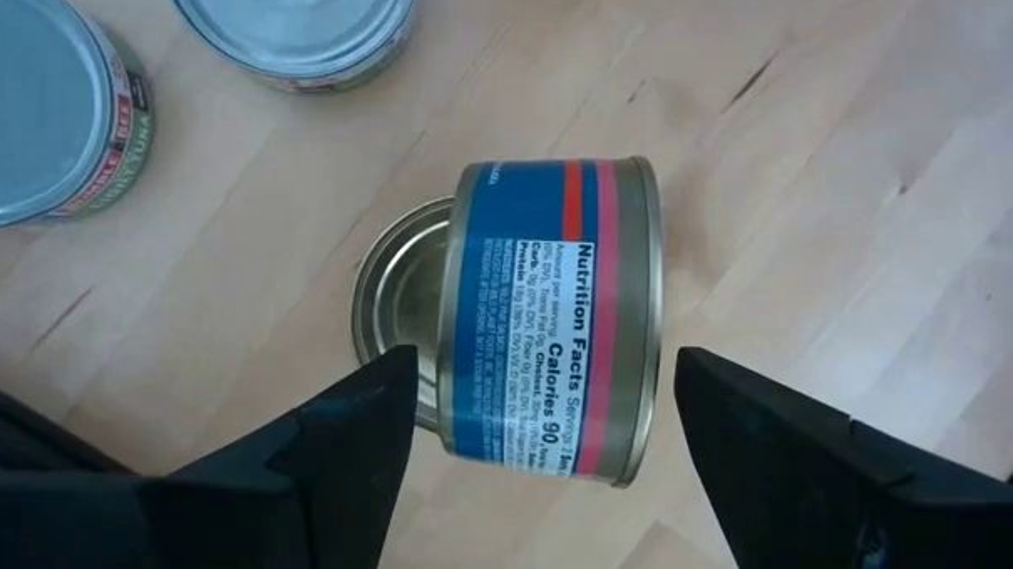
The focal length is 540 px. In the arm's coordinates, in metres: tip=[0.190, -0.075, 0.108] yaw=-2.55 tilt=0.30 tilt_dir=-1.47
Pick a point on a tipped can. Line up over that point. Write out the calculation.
Tipped can: at (553, 317)
Where the gripper would land: (531, 367)
Error right in the picture ≈ 0.004 m
Error up in the picture ≈ 0.011 m
Picture right, in the arm's axes = (cos(yaw), sin(yaw)) = (cos(-2.55), sin(-2.55)) = (-0.830, -0.558)
Picture up, in the arm's axes = (-sin(yaw), cos(yaw)) = (0.558, -0.830)
Move = error right × picture right + error up × picture up = 0.004 × (-0.830, -0.558) + 0.011 × (0.558, -0.830) = (0.003, -0.011) m
Goal = tip + move = (0.190, -0.075) + (0.003, -0.011) = (0.193, -0.086) m
Length of the move = √(0.003² + (-0.011)²) = 0.011 m
Lined up already (within 0.02 m)? 0.011 < 0.02, so yes
